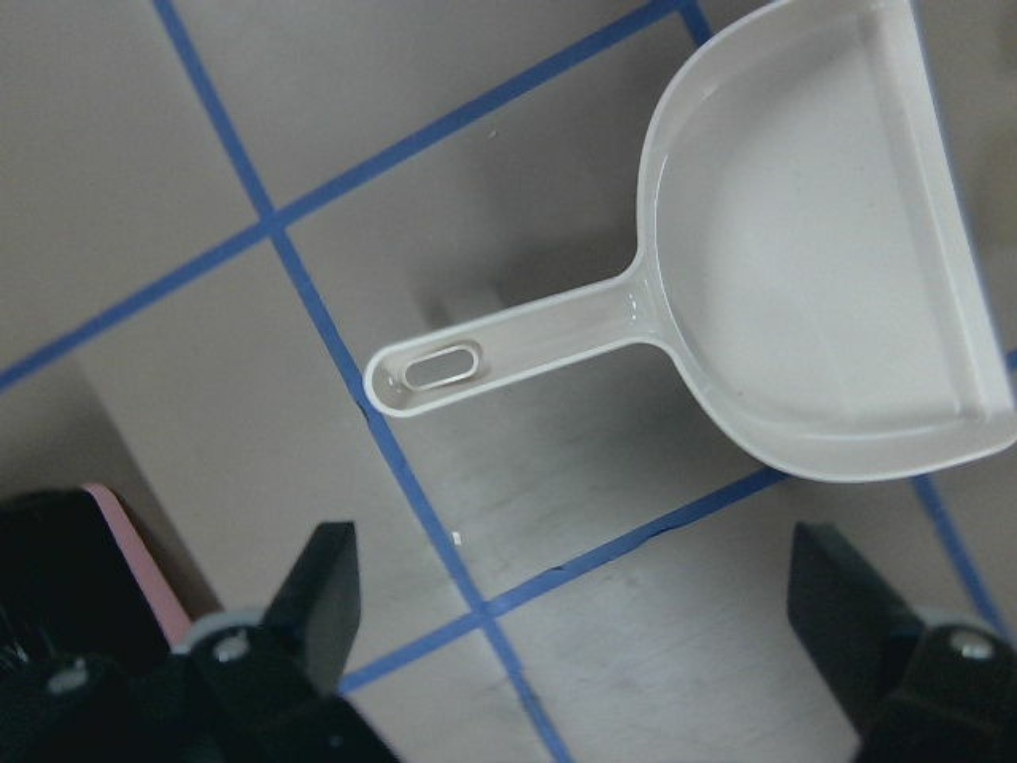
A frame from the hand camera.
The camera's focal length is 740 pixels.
Question: How wide is the dustpan handle at (436, 369) from the gripper's point of view?
[a] 0.017m [b] 0.033m [c] 0.009m
Answer: [b] 0.033m

Question: How long does the dustpan handle at (436, 369) measure from end to end?
[a] 0.042m [b] 0.140m [c] 0.256m [d] 0.077m
Answer: [b] 0.140m

Question: Guess how far the dustpan handle at (436, 369) is from the lens.
[a] 0.366m [b] 0.213m [c] 0.630m
Answer: [a] 0.366m

